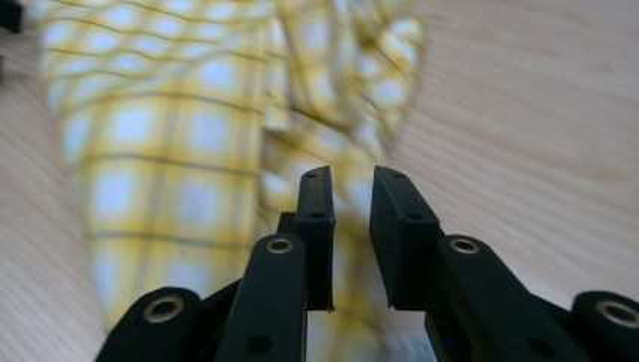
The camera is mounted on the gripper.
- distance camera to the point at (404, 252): 0.08 m
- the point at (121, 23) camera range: 0.21 m
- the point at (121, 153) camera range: 0.14 m
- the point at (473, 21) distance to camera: 0.25 m
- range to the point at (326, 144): 0.18 m
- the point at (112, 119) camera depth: 0.14 m
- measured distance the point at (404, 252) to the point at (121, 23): 0.23 m
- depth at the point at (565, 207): 0.16 m
